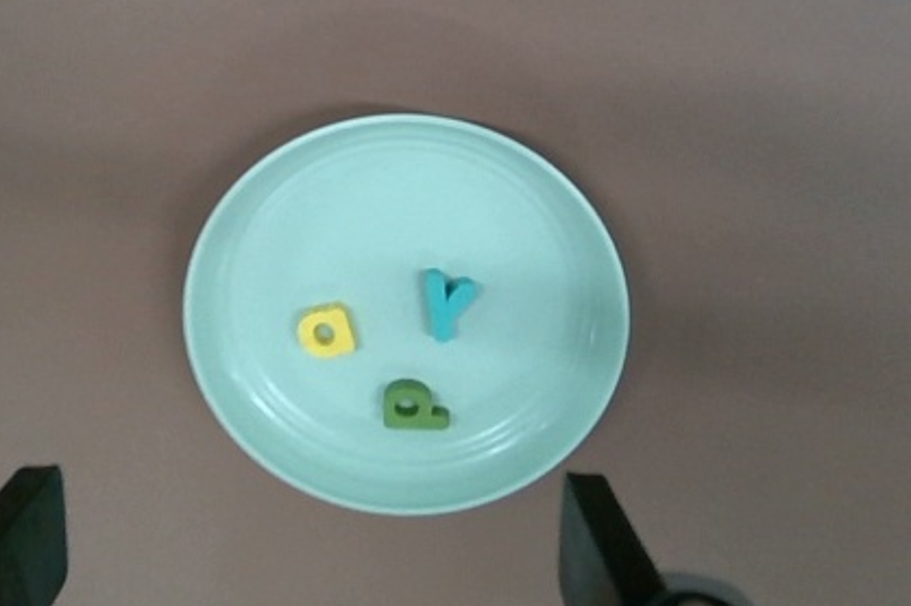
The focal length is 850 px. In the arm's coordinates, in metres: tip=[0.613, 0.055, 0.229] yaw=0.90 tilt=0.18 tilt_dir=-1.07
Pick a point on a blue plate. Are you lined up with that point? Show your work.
Blue plate: at (367, 203)
Spot straight below the gripper: (380, 180)
Error right in the image ≈ -0.007 m
Error up in the image ≈ -0.011 m
Image right, in the arm's axes = (cos(yaw), sin(yaw)) = (cos(0.90), sin(0.90)) = (0.622, 0.783)
Image up, in the arm's axes = (-sin(yaw), cos(yaw)) = (-0.783, 0.622)
Move = error right × image right + error up × image up = -0.007 × (0.622, 0.783) + (-0.011) × (-0.783, 0.622) = (0.004, -0.012) m
New position = tip + move = (0.613, 0.055) + (0.004, -0.012) = (0.617, 0.043) m
Distance to move = √(0.004² + (-0.012)²) = 0.013 m
Lined up (within 0.02 m)? 0.013 < 0.02, so yes
